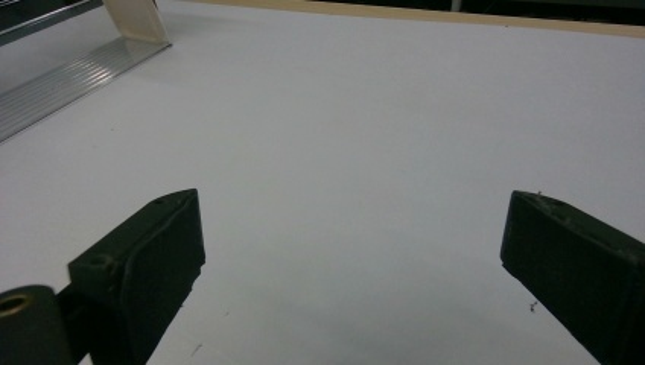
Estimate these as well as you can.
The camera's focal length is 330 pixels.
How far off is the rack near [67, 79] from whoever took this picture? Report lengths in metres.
The depth is 0.353 m.
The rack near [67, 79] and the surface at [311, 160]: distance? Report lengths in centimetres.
Just about 30.8 cm.
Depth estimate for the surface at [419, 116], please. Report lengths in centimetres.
Estimated at 25.1 cm.
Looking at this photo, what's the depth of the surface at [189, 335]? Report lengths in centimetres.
About 15.4 cm.
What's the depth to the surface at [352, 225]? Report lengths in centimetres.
About 18.8 cm from the camera.
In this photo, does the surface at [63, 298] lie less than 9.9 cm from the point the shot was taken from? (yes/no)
Yes
